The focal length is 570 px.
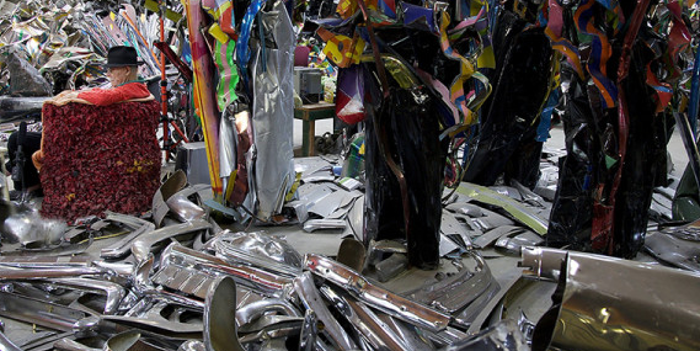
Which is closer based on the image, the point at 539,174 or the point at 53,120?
the point at 53,120

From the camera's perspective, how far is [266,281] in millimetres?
2457

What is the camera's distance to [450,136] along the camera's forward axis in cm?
285

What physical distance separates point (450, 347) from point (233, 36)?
2.59 metres

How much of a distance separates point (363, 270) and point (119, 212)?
178 centimetres

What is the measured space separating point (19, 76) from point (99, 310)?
4859 mm

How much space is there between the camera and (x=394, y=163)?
9.33 feet

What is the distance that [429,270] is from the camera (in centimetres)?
300

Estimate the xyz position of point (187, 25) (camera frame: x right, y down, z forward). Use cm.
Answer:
(-106, -98, 362)

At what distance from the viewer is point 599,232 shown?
9.60 ft

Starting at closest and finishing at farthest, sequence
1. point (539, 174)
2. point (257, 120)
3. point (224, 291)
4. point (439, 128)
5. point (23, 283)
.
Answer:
1. point (224, 291)
2. point (23, 283)
3. point (439, 128)
4. point (257, 120)
5. point (539, 174)

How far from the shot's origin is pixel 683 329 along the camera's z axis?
4.09ft

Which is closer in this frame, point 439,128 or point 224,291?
point 224,291

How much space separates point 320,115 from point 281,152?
1772 mm

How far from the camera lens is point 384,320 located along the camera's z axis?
2139 millimetres

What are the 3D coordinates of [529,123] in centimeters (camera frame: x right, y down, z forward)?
(124, -36, 399)

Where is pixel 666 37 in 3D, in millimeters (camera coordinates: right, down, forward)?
(1546, -677, 2863)

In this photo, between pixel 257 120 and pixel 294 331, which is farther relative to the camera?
pixel 257 120

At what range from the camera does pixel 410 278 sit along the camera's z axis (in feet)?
9.49

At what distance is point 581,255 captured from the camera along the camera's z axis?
133 centimetres

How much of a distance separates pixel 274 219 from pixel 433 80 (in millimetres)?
1461

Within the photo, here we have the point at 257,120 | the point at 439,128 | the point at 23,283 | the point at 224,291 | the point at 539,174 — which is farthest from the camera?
the point at 539,174

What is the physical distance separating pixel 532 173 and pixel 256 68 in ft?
7.51
